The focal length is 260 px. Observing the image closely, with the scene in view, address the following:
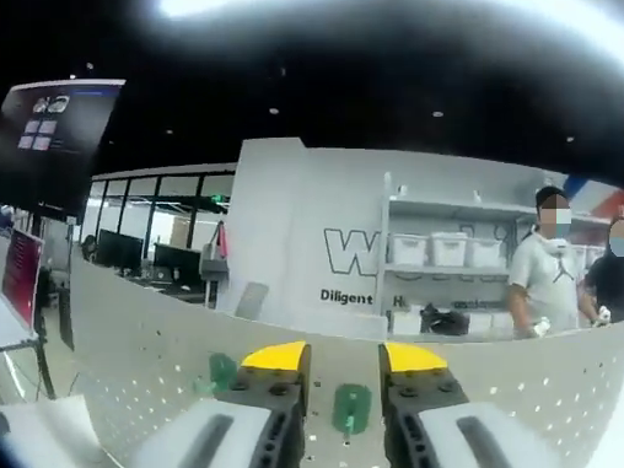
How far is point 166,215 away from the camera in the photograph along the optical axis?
4.094 meters

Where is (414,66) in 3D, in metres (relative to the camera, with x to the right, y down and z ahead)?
(0.813, -1.381, 1.694)

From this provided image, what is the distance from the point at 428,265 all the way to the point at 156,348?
201.0 centimetres

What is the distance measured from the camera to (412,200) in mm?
2031

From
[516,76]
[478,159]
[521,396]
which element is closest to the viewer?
[521,396]

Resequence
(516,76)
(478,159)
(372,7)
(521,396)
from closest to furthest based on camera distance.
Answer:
(521,396), (372,7), (516,76), (478,159)

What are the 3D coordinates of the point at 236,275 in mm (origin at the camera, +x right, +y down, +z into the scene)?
(-835, 461, 2756)

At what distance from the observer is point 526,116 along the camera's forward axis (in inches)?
68.14

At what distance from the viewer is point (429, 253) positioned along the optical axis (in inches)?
76.45

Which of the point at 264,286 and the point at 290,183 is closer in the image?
the point at 264,286

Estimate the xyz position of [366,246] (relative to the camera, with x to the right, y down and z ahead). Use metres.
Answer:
(0.573, 0.131, 2.689)

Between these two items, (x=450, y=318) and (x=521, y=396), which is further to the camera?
(x=450, y=318)

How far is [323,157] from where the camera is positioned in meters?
2.974

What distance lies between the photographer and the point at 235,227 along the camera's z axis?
2.860 meters

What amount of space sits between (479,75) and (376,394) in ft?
7.935

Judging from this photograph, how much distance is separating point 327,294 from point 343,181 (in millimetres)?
1259

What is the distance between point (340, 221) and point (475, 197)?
1.423 m

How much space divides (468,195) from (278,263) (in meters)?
2.220

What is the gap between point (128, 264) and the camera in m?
2.357

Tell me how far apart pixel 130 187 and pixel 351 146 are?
4.604 meters

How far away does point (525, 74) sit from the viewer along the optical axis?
1.316 metres

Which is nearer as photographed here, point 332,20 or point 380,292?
point 332,20

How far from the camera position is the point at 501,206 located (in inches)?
72.93
